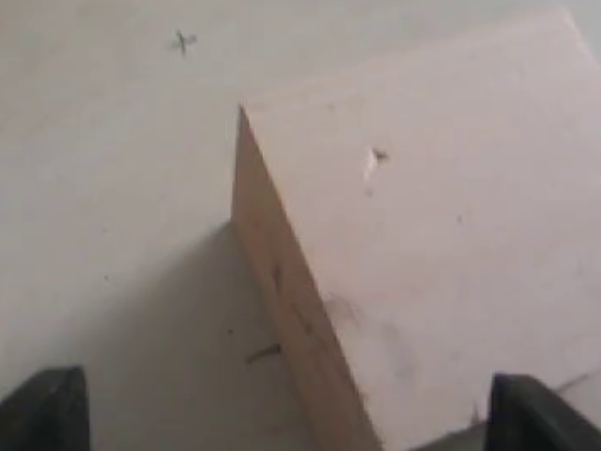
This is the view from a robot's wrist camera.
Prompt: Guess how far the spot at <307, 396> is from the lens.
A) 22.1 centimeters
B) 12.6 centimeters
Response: A) 22.1 centimeters

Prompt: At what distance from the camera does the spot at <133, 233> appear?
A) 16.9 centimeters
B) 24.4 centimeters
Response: B) 24.4 centimeters

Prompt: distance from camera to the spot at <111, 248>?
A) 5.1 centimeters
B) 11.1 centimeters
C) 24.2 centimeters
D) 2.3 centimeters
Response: C) 24.2 centimeters

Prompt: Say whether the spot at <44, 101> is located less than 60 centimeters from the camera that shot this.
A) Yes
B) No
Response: A) Yes

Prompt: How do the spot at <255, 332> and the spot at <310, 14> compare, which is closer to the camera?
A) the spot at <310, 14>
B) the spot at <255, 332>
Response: B) the spot at <255, 332>

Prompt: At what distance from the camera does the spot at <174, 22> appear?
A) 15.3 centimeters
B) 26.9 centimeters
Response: B) 26.9 centimeters

